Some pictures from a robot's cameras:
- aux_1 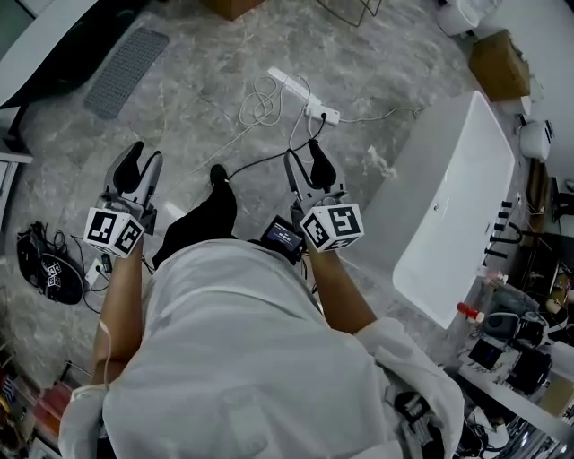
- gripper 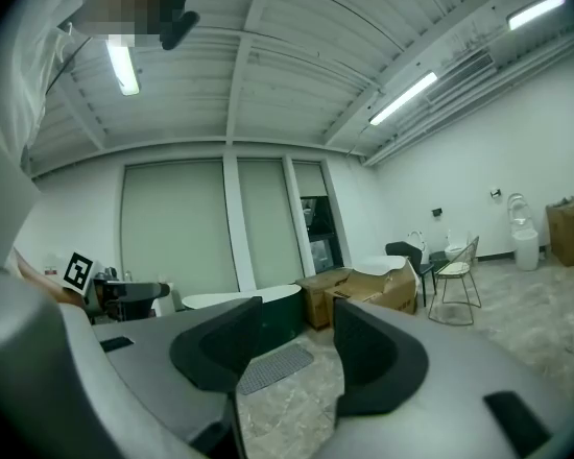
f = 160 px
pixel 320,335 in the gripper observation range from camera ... 1.50 m.
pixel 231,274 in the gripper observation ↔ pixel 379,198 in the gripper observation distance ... 3.27 m.
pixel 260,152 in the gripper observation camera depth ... 2.34 m.
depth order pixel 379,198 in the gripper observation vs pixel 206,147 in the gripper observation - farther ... Pixel 379,198 in the gripper observation.
